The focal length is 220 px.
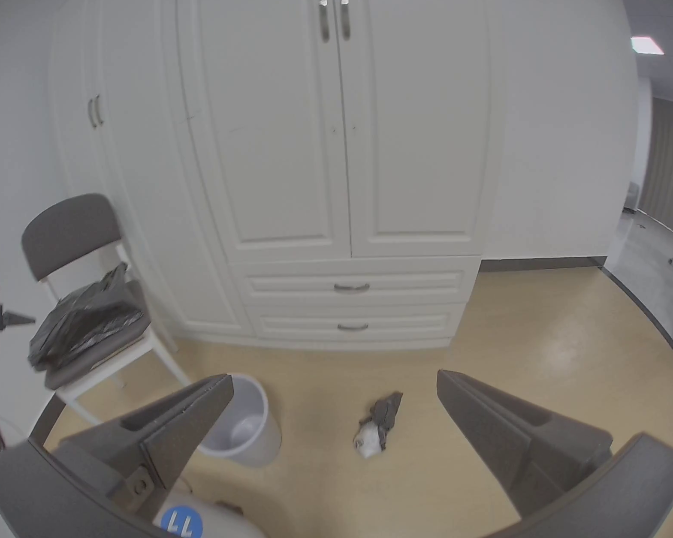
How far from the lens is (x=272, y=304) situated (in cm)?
75.9

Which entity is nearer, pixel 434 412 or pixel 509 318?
pixel 434 412

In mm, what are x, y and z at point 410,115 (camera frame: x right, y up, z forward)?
(169, 344, 423)

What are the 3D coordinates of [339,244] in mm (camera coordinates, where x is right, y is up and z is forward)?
(8, 68, 617)

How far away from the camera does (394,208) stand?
55.0cm

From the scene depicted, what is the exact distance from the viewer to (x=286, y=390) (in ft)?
2.45

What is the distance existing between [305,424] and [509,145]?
4.931ft

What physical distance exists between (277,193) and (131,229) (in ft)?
2.01

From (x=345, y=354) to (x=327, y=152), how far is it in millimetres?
734

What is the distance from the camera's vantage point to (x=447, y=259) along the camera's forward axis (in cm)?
61.3

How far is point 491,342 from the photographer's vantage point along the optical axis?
835 millimetres

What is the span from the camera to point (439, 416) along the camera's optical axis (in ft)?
2.03

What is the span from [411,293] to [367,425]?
0.43 m

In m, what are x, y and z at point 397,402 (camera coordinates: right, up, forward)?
(0.187, -0.402, 0.597)

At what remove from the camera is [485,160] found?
0.46 metres

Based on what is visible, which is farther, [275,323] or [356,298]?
[275,323]

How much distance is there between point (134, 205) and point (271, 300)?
598 millimetres

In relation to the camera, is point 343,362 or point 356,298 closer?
point 356,298

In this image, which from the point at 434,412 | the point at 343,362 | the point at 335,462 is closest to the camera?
the point at 335,462

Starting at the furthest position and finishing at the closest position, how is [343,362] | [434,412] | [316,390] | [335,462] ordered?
[343,362] > [316,390] > [434,412] > [335,462]

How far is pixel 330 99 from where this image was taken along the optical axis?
1.369 feet

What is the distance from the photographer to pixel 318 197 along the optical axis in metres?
0.55

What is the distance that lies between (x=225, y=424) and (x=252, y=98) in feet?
3.05
